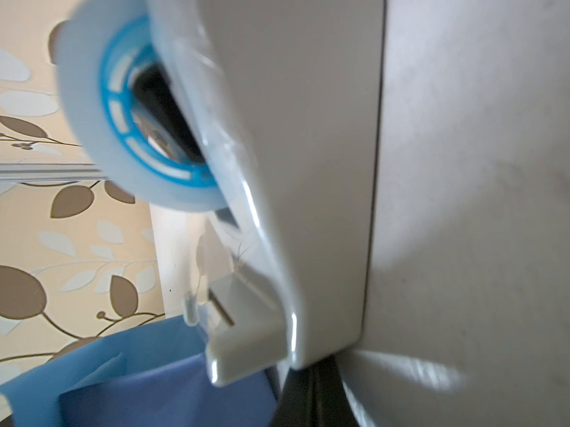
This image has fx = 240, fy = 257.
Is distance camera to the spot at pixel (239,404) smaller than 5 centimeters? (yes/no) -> No.
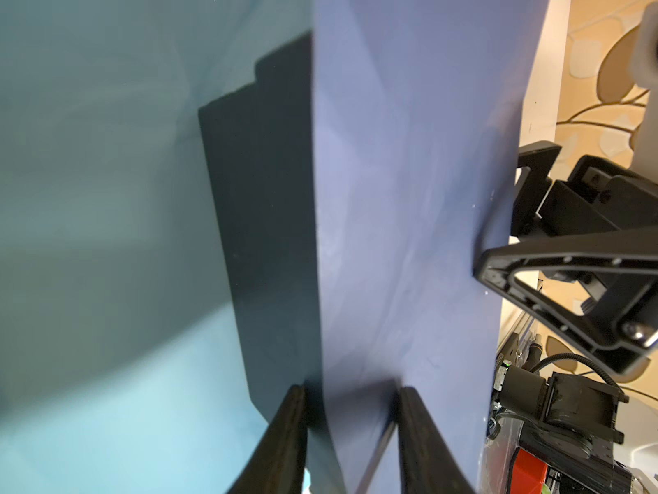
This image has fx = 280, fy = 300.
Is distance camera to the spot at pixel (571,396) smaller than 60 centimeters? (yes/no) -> Yes.
